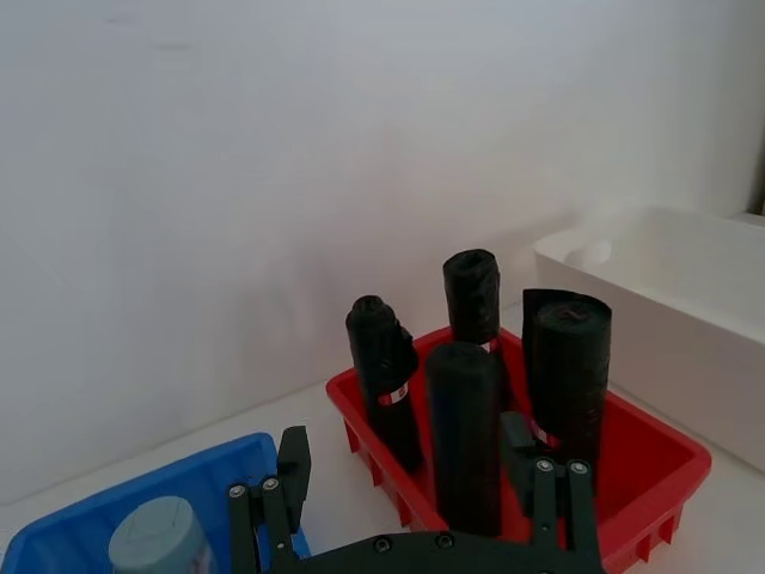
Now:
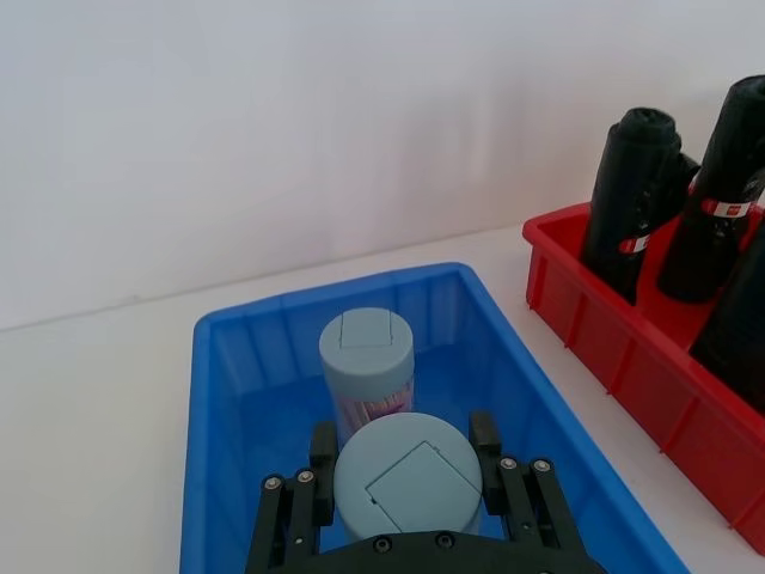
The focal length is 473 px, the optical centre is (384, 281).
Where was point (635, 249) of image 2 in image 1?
[393, 401]
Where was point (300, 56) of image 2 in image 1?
[122, 277]
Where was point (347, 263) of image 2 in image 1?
[200, 432]
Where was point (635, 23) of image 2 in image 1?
[407, 203]
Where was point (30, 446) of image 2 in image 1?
out of view
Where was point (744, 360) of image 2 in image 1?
[452, 493]
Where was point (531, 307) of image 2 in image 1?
[353, 451]
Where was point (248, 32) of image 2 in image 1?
[71, 269]
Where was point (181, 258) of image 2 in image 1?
[32, 459]
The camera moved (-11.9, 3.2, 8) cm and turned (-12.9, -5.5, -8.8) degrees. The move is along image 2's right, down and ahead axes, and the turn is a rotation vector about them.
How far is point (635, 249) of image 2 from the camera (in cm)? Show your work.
Match in image 1: (393, 401)
Lens distortion: small
Without the rotation = (393, 401) rotated by (12.9, 5.5, 8.8) degrees = (428, 296)
Shift in x = 428 - 635 = -207 px
Pixels from centre = 428 - 384 = 44 px
Depth = (focal length × move right - pixels from centre × move ahead) / shift = (473 × (-11.9) - 44 × 8) / (-207) = (-5628.7 - 352) / (-207) = -5980.7 / (-207) = 28.9 cm
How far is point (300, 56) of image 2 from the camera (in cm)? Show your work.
Match in image 1: (122, 277)
Lens distortion: small
Without the rotation = (122, 277) rotated by (12.9, 5.5, 8.8) degrees = (182, 135)
Shift in x = 182 - 300 = -118 px
Pixels from centre = 182 - 384 = -202 px
Depth = (focal length × move right - pixels from centre × move ahead) / shift = (473 × (-11.9) - (-202) × 8) / (-118) = (-5628.7 - (-1616)) / (-118) = -4012.7 / (-118) = 34.0 cm
